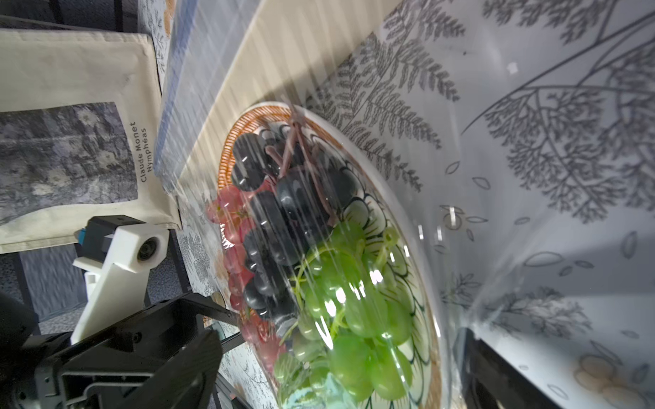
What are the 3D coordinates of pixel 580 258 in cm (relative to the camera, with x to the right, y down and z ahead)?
(8.2, 1.6, 7.5)

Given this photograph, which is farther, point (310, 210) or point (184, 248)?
point (184, 248)

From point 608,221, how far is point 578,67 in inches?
1.73

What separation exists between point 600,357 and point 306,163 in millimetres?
122

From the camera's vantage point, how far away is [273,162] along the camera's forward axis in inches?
4.70

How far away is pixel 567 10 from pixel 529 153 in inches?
1.52

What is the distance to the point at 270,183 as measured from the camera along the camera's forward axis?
121mm

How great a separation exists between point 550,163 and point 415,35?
0.069 metres

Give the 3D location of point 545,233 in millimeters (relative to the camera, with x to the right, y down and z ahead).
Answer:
(75, 9, 80)

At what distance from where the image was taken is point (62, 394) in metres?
0.141

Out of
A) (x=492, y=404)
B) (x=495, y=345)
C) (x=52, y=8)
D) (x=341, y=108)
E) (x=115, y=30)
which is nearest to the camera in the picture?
(x=492, y=404)

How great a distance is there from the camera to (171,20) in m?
0.320

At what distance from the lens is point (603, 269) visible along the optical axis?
2.82 inches

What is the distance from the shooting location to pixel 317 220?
0.110 m

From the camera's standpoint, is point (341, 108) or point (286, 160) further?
point (341, 108)

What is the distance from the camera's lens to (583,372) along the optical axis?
0.079 m

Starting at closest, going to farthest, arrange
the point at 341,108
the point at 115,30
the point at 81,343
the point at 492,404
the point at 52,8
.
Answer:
1. the point at 492,404
2. the point at 341,108
3. the point at 81,343
4. the point at 52,8
5. the point at 115,30

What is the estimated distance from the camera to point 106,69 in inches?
15.49

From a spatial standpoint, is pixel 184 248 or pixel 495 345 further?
pixel 184 248

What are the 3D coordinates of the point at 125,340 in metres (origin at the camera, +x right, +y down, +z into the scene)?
(-0.154, 0.097, 0.186)

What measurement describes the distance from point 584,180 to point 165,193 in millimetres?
619

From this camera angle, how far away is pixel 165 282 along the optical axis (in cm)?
64.7

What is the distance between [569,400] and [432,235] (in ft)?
0.231
